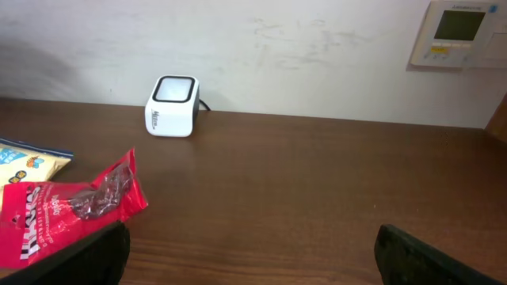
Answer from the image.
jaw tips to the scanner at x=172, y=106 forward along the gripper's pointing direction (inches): 15.4
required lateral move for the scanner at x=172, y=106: left
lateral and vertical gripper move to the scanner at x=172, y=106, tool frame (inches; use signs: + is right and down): (-5.9, 2.7)
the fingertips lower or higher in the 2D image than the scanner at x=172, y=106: lower
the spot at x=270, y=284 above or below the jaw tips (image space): below
